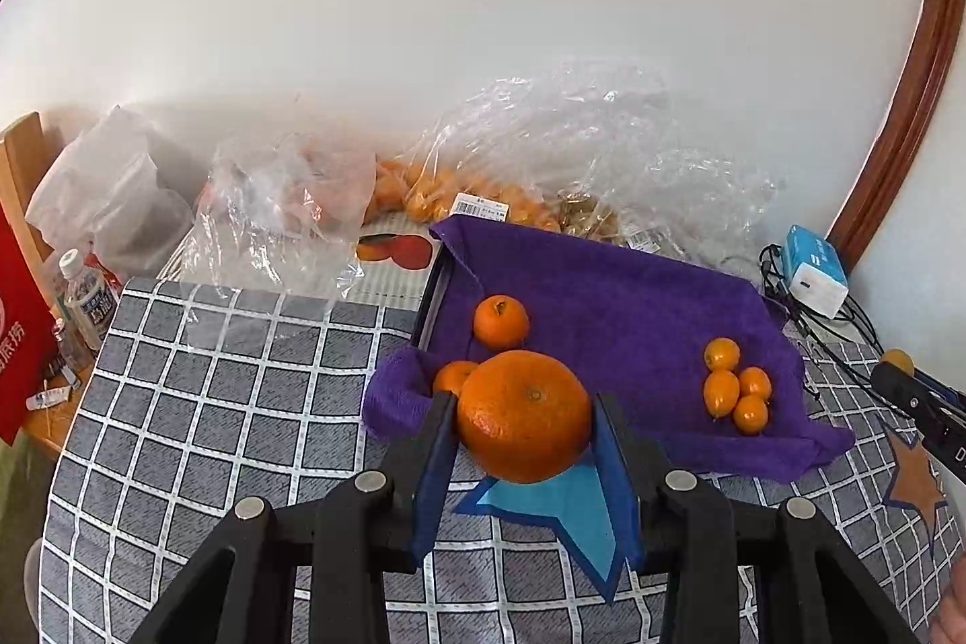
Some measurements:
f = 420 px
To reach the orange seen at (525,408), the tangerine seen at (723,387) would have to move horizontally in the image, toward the left.
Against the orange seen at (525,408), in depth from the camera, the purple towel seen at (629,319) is farther.
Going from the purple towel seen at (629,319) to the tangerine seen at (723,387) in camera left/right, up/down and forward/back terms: 6 centimetres right, 5 centimetres down and 7 centimetres back.
